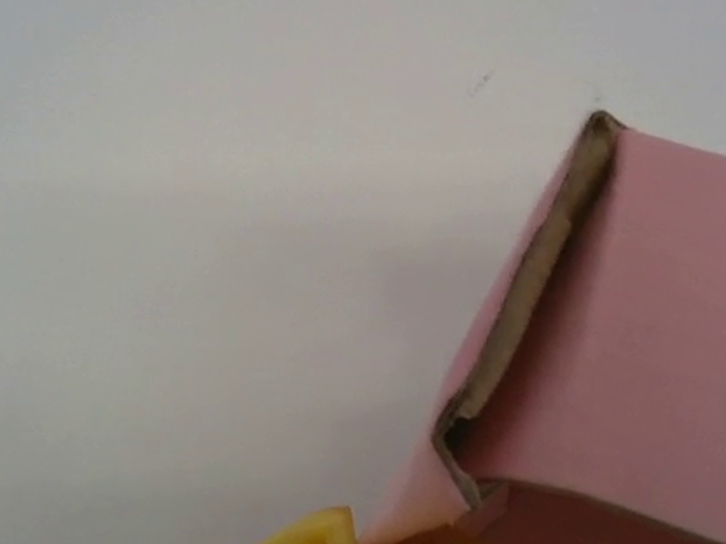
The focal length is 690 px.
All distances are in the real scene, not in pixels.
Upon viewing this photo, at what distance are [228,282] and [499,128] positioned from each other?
0.108m

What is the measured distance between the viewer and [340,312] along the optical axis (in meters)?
0.192

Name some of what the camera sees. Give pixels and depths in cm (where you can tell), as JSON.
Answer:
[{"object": "table", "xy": [160, 135], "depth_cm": 23.8}, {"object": "folded wall", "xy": [719, 327]}]

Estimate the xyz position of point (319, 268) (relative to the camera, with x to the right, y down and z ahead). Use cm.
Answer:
(-1.3, -0.1, 20.1)

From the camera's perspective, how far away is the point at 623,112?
241mm

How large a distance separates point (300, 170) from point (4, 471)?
0.122m

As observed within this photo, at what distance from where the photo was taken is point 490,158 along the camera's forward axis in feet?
0.748

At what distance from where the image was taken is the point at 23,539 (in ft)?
0.507

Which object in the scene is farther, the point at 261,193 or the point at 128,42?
the point at 128,42

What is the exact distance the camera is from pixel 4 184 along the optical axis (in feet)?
0.741

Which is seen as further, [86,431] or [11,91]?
[11,91]

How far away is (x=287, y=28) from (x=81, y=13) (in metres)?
0.089

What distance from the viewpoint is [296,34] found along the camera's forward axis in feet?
0.898

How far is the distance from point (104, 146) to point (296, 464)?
13.6 centimetres

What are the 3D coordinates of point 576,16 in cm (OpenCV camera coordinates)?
(8.6, -10.2, 27.7)

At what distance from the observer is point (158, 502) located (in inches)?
6.27

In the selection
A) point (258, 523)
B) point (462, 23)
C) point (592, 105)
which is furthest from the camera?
point (462, 23)

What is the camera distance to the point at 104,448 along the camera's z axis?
16.8 cm
